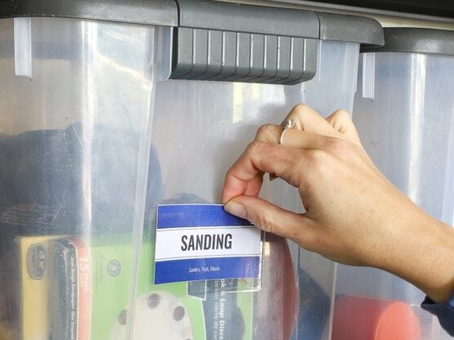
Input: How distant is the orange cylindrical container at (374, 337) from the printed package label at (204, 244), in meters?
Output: 0.26 metres
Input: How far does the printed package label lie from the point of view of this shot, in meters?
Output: 1.22 metres
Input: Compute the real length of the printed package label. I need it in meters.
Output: 0.09 metres
